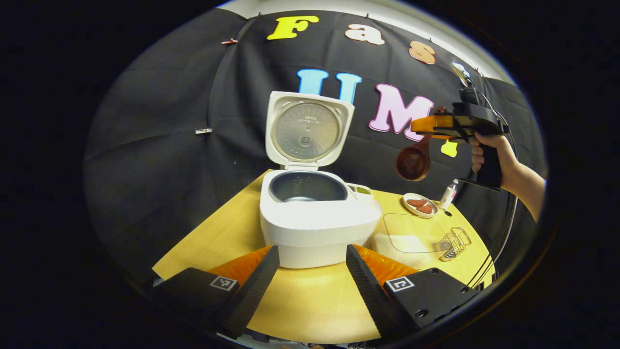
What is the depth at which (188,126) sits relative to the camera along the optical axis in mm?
547

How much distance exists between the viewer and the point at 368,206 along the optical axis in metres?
0.262

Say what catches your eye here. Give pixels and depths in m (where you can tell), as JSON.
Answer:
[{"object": "wire holder", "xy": [453, 240]}, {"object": "yellow table", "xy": [218, 237], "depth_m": 0.336}, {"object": "white rice cooker", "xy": [317, 223], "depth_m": 0.220}, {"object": "little bottle", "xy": [449, 194]}, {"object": "dark wooden spoon", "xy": [413, 164]}]

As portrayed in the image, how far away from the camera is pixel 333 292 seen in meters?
0.240

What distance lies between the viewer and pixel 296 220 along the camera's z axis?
21.9 cm

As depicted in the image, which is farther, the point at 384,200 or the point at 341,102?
the point at 384,200

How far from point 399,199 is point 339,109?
0.563 m

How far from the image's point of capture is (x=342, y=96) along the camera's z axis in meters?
0.643

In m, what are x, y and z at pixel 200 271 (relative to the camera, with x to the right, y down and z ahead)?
(-0.073, 0.070, 0.064)

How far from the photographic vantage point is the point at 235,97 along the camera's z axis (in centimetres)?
65.4

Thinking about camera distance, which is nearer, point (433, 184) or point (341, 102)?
point (341, 102)

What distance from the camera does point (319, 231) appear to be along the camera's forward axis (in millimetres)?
218

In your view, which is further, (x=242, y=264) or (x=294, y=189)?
(x=294, y=189)

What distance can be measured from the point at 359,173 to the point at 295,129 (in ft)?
1.603

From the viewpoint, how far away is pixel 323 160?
47.5 cm

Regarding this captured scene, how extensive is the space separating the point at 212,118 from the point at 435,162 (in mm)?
1279

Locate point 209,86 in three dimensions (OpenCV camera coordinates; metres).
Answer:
(-0.538, -0.558, 0.554)

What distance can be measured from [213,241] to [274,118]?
15.91 inches
